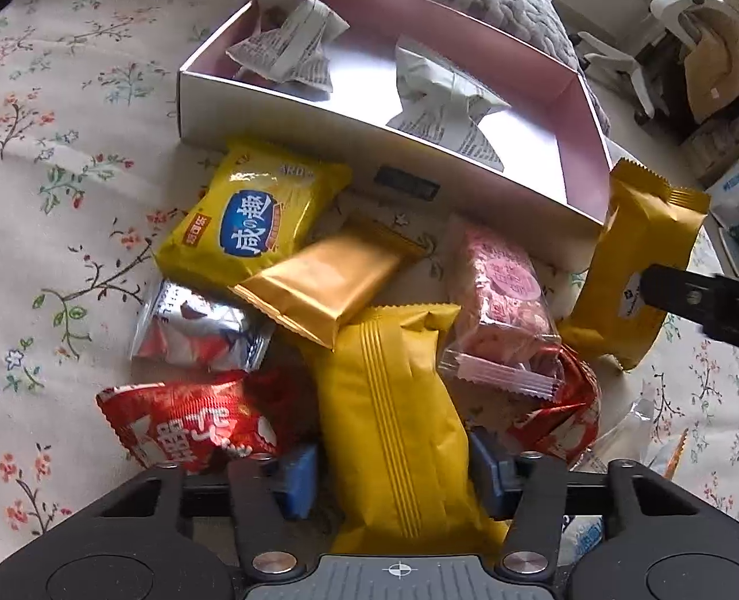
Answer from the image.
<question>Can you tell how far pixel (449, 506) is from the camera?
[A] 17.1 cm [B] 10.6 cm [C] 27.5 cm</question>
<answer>[B] 10.6 cm</answer>
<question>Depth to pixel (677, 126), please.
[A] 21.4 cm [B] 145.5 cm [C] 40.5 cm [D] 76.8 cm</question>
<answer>[B] 145.5 cm</answer>
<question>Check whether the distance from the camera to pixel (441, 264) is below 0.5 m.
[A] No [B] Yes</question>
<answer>[B] Yes</answer>
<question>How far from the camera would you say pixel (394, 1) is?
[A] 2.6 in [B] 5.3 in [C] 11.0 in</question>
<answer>[C] 11.0 in</answer>
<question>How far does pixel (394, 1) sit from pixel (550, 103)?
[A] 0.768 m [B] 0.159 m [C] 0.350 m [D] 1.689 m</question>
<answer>[B] 0.159 m</answer>
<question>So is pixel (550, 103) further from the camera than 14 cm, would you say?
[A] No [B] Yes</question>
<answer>[B] Yes</answer>
